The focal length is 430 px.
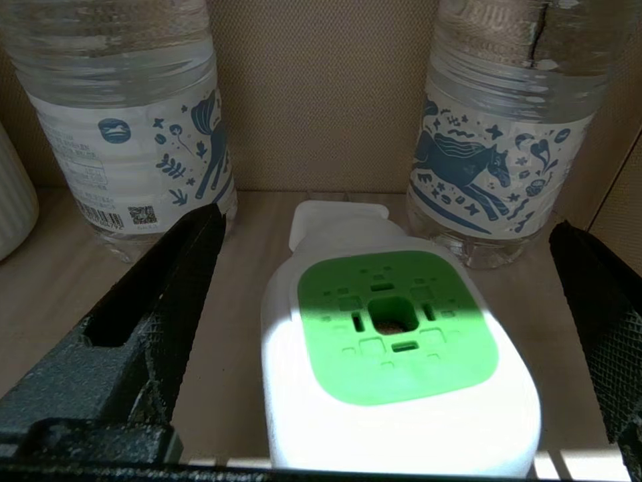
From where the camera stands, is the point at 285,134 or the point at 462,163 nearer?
the point at 462,163

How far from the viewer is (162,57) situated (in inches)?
6.23

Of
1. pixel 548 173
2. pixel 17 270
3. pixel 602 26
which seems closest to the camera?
pixel 602 26

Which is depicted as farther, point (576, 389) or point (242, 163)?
point (242, 163)

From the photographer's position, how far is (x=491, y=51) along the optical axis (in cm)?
14.7

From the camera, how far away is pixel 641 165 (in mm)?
180

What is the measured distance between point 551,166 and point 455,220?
0.04 m

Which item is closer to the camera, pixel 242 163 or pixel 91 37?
pixel 91 37

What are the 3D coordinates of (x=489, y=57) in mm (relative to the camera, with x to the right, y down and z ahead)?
(60, -65, 148)

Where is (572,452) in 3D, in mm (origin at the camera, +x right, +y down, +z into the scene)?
(87, 74, 143)

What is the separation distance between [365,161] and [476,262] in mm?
85

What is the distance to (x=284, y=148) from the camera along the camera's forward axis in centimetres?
24.4

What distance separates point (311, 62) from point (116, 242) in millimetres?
125

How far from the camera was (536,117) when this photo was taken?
0.501 ft

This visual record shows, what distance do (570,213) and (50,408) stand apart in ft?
0.80

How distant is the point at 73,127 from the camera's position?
16.3 cm

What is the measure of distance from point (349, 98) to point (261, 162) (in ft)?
0.21

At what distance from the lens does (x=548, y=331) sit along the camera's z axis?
18.1 centimetres

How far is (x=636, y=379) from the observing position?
0.07 m

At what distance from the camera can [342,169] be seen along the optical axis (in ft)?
0.82

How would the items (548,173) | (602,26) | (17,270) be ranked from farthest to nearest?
(17,270) > (548,173) > (602,26)

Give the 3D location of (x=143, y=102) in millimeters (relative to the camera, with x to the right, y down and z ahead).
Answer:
(-64, -50, 161)

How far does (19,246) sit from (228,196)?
111mm
